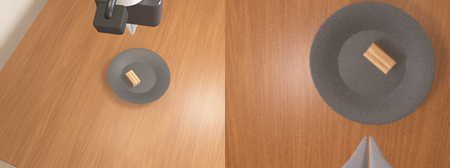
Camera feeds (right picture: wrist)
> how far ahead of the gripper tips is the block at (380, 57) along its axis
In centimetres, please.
It's 18.6 centimetres.
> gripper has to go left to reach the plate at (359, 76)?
yep
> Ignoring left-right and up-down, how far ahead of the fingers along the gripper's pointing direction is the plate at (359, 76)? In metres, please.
The plate at (359, 76): 0.210 metres.
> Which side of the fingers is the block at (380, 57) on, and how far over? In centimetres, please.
1.5 centimetres right, approximately.
